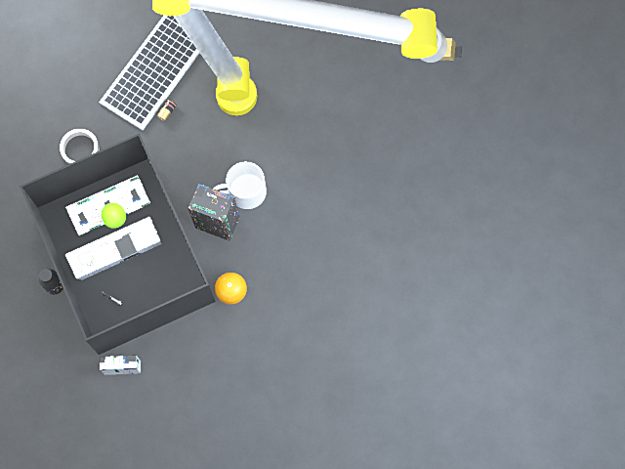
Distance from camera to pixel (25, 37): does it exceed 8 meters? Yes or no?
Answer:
no
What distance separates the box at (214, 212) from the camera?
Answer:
about 3.13 meters
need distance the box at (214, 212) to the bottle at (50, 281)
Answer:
about 0.42 meters
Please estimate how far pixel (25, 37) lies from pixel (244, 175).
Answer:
about 0.66 meters
